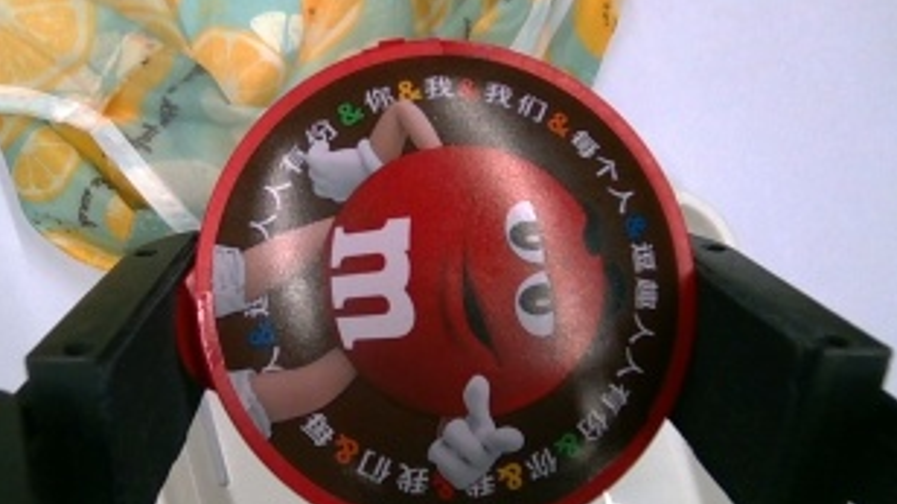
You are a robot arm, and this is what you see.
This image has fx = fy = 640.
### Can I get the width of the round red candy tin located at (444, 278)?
0.065m wide.

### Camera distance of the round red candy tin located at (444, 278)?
Maybe 0.082m.

